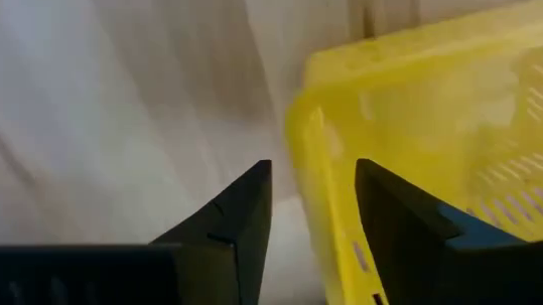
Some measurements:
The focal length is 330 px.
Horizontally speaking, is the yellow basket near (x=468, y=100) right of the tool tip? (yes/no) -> yes
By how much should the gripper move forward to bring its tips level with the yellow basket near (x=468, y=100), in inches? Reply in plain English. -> The remaining forward travel before the fingers are even with the yellow basket near (x=468, y=100) is 1.4 in.
